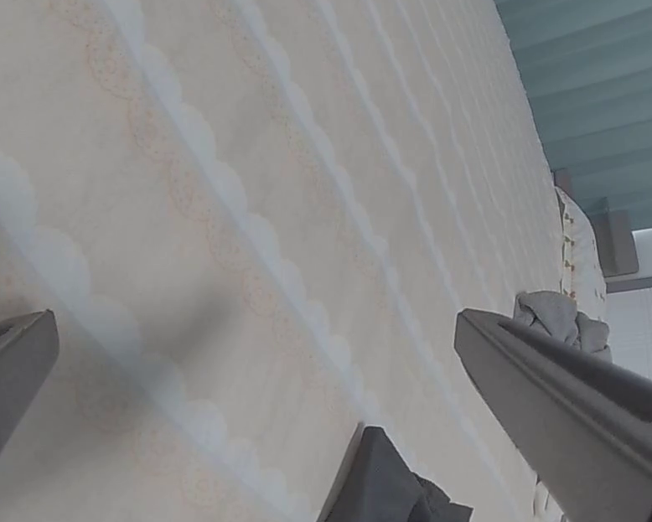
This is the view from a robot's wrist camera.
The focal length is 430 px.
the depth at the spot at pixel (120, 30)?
About 0.132 m
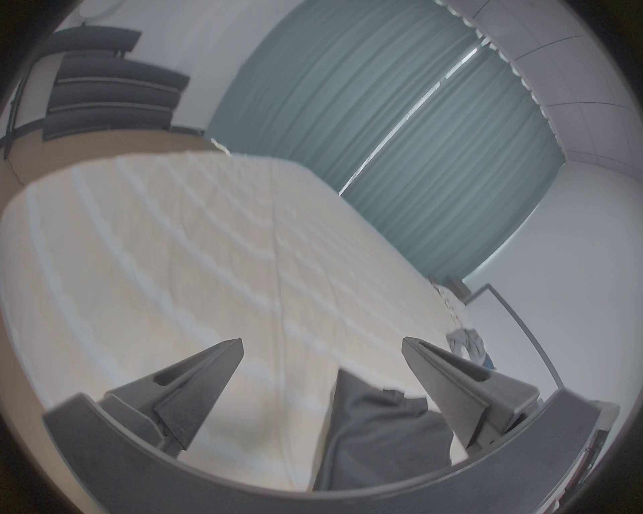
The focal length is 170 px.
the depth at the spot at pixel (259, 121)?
About 1.375 m
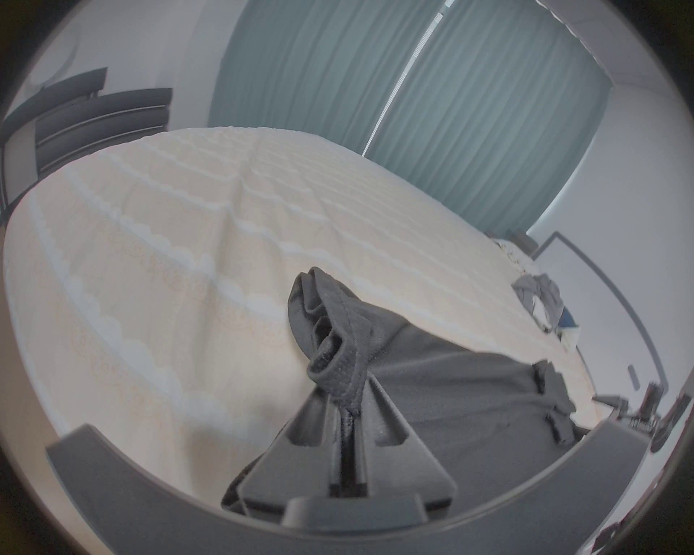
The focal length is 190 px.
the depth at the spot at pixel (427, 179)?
About 1.370 m
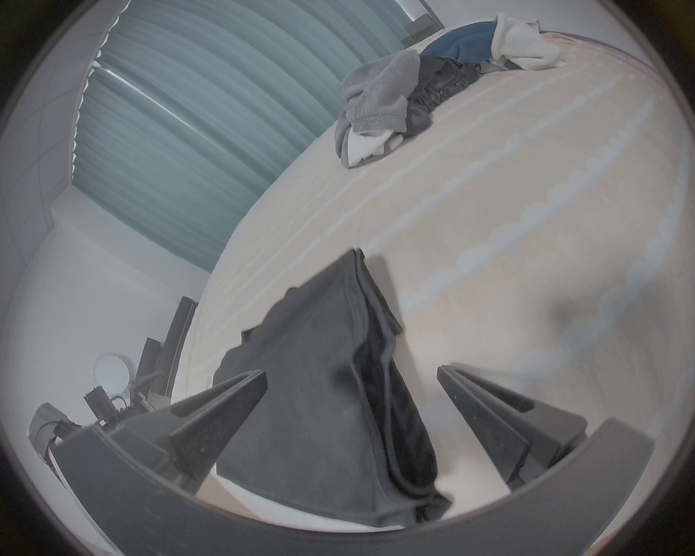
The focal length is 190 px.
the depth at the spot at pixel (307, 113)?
About 1.076 m
